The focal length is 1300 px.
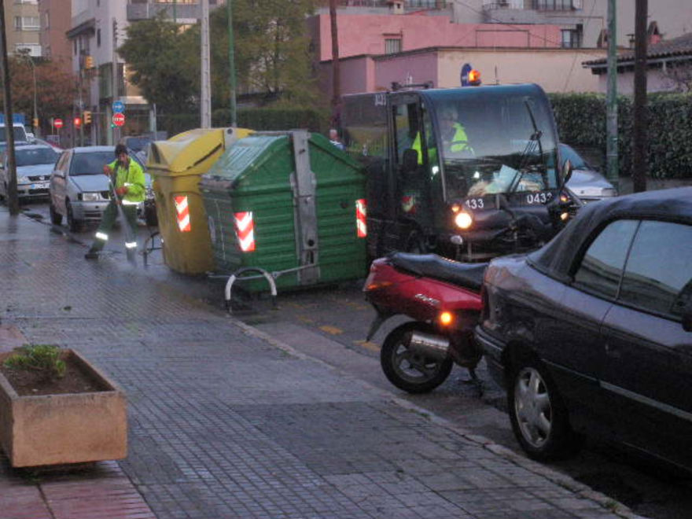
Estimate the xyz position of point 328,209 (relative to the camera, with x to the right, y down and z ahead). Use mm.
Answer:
(-208, -587, 15289)

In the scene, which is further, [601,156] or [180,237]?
[601,156]

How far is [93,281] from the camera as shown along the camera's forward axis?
16609mm

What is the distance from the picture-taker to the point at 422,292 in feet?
30.3

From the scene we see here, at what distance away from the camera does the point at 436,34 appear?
63312mm

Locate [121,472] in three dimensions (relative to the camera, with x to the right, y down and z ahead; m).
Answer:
(-1.18, 1.11, 6.82)

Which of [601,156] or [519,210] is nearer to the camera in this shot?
[519,210]

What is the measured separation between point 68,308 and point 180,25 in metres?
63.8

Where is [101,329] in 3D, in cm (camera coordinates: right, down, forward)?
(-236, 67, 1253)

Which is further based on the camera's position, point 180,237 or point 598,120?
point 598,120

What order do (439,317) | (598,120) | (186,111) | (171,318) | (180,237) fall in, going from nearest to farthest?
(439,317) → (171,318) → (180,237) → (598,120) → (186,111)

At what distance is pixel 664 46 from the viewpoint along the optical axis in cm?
3900

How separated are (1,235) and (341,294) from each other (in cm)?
1060

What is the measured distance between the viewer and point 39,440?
659 cm

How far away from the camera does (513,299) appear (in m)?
7.76

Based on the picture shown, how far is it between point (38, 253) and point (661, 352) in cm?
1549

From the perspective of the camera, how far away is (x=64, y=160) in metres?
26.8

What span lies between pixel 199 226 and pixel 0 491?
1056cm

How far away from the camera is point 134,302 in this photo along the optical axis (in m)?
14.7

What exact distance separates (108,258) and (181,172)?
3.40m

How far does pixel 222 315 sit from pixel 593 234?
23.6 feet

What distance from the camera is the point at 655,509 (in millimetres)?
6723

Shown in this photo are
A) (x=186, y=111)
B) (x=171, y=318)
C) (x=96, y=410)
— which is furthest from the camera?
(x=186, y=111)
